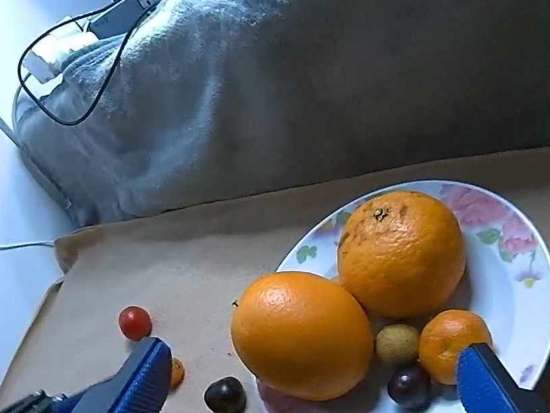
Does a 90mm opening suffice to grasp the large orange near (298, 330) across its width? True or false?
true

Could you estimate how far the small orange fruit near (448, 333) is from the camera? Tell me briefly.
Depth: 184mm.

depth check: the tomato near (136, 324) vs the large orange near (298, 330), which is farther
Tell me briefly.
The tomato sits farther back.

